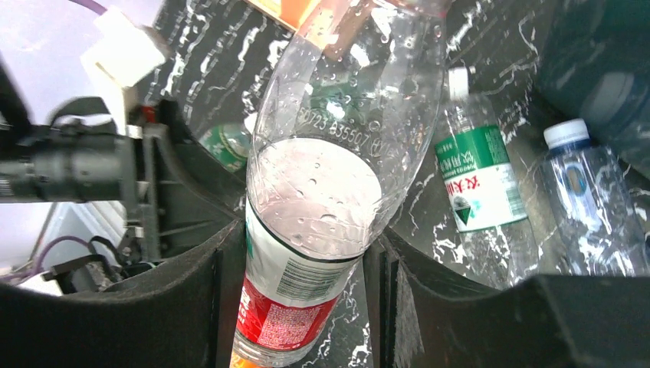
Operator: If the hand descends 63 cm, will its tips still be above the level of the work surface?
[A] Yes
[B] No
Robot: B
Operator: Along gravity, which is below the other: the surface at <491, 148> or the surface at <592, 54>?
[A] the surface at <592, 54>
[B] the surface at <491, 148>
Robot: A
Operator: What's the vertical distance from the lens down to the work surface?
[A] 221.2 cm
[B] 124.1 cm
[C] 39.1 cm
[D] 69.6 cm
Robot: C
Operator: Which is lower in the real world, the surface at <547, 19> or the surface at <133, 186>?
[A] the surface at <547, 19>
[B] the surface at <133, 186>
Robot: A
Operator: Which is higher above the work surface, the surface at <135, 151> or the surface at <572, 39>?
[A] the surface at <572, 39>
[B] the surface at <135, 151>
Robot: B
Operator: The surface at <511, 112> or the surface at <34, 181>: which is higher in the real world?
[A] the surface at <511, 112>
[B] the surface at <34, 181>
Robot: B
